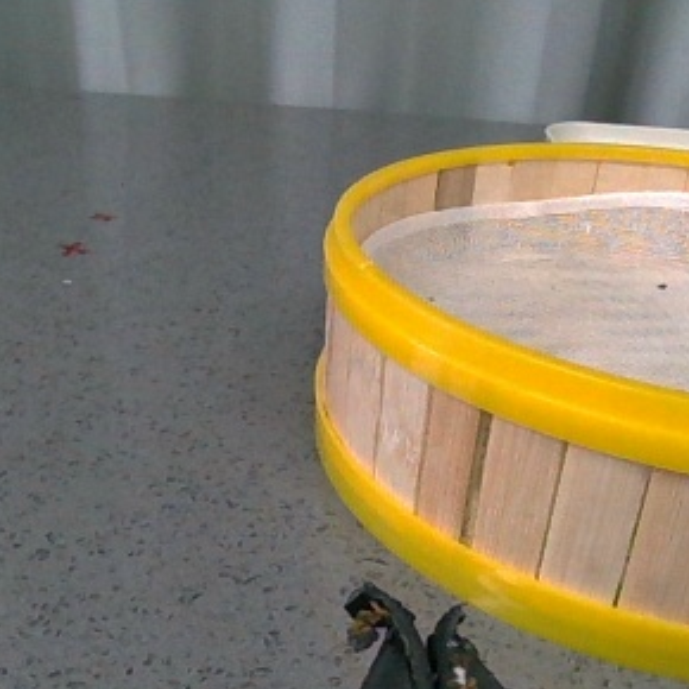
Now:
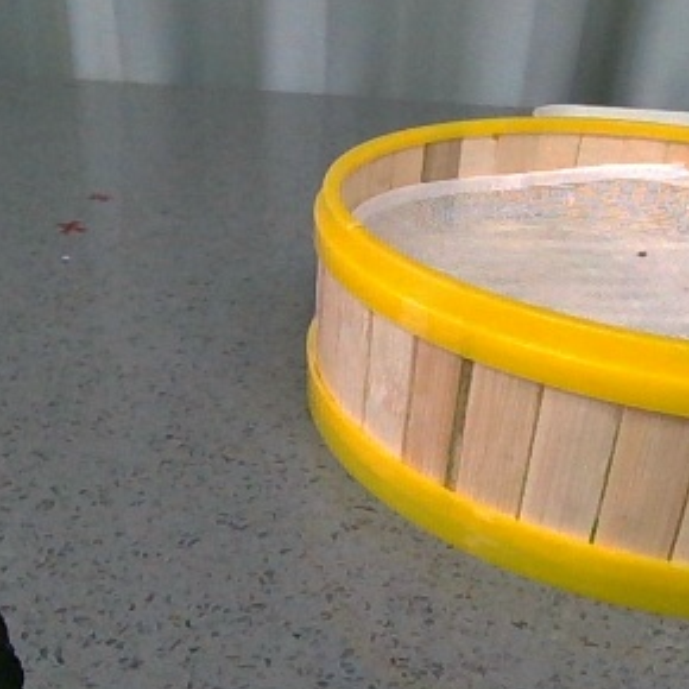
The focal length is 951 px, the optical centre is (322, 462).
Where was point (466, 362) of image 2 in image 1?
[485, 414]
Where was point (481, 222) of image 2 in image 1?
[495, 250]
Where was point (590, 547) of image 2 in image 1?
[613, 611]
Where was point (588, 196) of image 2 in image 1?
[606, 224]
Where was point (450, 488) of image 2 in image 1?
[465, 543]
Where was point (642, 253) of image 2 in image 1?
[662, 285]
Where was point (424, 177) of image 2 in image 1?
[436, 204]
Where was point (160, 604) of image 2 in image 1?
[159, 668]
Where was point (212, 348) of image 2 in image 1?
[216, 380]
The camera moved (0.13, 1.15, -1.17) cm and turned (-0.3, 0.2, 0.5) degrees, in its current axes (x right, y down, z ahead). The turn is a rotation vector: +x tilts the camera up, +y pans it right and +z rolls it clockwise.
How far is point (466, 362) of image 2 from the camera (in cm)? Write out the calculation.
In image 1: (485, 414)
Lens distortion: small
Without the rotation = (485, 414) rotated by (0.3, -0.2, -0.5) degrees = (481, 408)
Parallax in y = 408 − 362 = 46 px
Pixels from centre = 408 − 462 = -54 px
Depth = (focal length × move down − pixels from centre × move ahead) / parallax = (951 × 1.15 − (-54) × (-1.17)) / 46 = (1093.65 − 63.18) / 46 = 1030.47 / 46 = 22.4 cm
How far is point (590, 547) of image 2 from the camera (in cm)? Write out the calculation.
In image 1: (613, 611)
Lens distortion: small
Without the rotation = (613, 611) rotated by (0.3, -0.2, -0.5) degrees = (610, 603)
Parallax in y = 603 − 547 = 56 px
Pixels from centre = 603 − 462 = 141 px
Depth = (focal length × move down − pixels from centre × move ahead) / parallax = (951 × 1.15 − 141 × (-1.17)) / 56 = (1093.65 − (-164.97)) / 56 = 1258.62 / 56 = 22.5 cm
